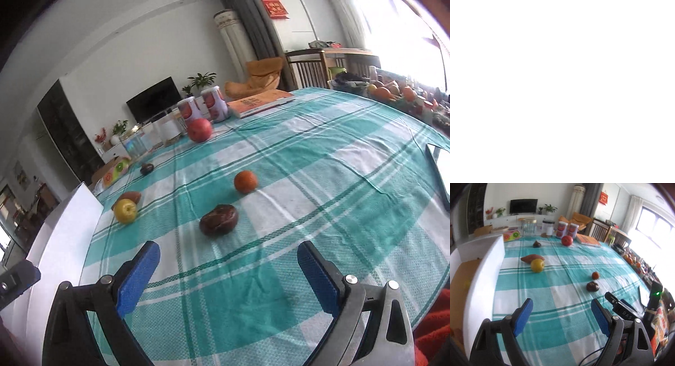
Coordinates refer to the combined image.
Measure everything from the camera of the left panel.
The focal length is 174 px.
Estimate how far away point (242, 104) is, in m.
0.52
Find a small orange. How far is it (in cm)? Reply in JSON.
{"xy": [245, 182], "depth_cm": 23.0}
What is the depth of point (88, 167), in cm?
247.2
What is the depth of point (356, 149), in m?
0.22
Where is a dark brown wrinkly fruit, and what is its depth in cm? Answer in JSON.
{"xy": [219, 219], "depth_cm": 18.6}
